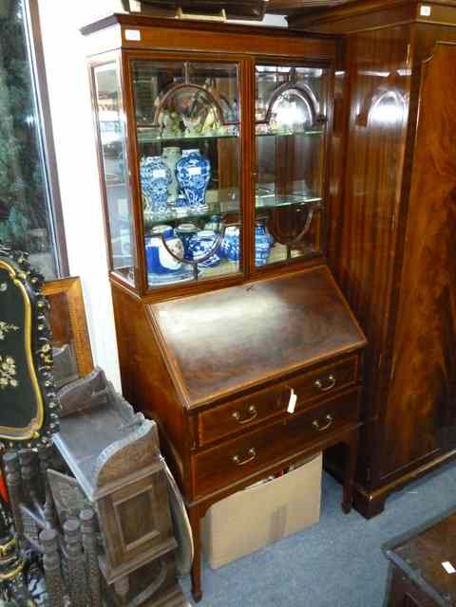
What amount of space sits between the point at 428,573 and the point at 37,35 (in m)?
1.94

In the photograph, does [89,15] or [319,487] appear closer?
[89,15]

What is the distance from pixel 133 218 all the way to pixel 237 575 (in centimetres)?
137

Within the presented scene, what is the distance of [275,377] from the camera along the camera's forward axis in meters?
1.70

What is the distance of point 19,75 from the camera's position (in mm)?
1676

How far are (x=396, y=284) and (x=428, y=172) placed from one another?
0.41 metres

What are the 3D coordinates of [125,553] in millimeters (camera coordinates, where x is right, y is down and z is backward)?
(-317, 777, -1582)

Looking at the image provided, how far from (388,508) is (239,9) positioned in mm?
2041

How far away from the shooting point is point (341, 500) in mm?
2268

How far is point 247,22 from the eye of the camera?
196cm

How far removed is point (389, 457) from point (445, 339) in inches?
21.8

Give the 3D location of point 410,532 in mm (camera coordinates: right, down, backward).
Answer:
(502, 629, -1398)

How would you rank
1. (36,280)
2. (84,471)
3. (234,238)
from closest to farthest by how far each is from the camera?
(36,280) < (84,471) < (234,238)

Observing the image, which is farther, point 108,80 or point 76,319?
point 76,319

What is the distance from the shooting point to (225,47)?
5.10 feet

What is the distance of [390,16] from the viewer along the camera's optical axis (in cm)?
165

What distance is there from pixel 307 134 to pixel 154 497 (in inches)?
55.9

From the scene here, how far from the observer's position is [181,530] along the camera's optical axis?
67.0 inches

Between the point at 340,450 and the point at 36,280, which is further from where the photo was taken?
the point at 340,450

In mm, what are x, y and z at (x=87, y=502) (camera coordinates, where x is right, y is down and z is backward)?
(-428, 608, -1557)

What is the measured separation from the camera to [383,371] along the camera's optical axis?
1.98 meters

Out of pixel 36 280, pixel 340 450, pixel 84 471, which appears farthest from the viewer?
pixel 340 450

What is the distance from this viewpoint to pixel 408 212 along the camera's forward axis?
1789 millimetres
